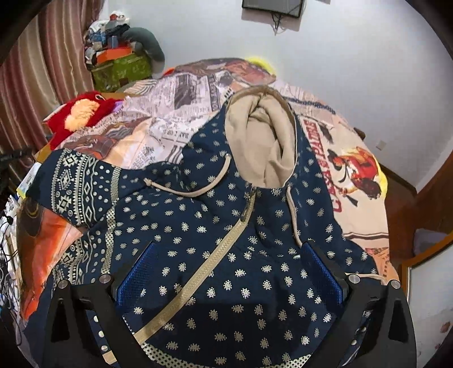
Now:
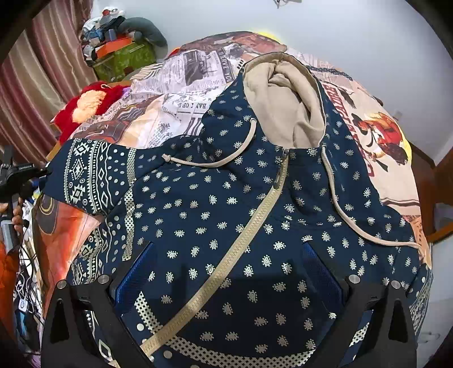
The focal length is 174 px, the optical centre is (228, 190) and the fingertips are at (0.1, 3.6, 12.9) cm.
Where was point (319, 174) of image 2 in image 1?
[282, 212]
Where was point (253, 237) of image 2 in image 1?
[217, 263]
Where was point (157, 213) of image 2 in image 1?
[135, 233]
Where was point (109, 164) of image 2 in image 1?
[94, 180]
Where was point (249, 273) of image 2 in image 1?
[211, 294]
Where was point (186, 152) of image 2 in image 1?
[166, 179]
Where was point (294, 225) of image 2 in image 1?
[255, 256]
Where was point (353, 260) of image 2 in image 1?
[311, 289]
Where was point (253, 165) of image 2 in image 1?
[223, 198]
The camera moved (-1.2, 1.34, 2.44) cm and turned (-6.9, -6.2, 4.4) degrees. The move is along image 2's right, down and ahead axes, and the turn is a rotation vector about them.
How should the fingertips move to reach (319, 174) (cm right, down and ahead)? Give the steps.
Same point in image 1: (282, 212)
Lens distortion: too large to triangulate
Estimated depth ≈ 17.1 cm
Right of the camera ≈ 10.0 cm
Down from the camera ≈ -1.8 cm
Offset = (right, down, depth) - fingertips = (10.0, -1.8, 17.1) - (0.1, 3.6, 12.9) = (9.9, -5.4, 4.2) cm
Would closing now pinch that exact spot? no
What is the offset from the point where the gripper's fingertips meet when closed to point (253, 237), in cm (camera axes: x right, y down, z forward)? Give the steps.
Same point in image 1: (217, 263)
Lens distortion: too large to triangulate
Estimated depth ≈ 17.9 cm
Right of the camera = (x - centre x) × depth / focal length = (253 - 228) × 17.9 / 174 = 2.6 cm
Down from the camera = (y - centre y) × depth / focal length = (237 - 190) × 17.9 / 174 = 4.8 cm
Offset = (right, down, depth) - fingertips = (2.6, 4.8, 17.9) - (0.1, 3.6, 12.9) = (2.5, 1.2, 5.0) cm
Would closing now pinch that exact spot? no
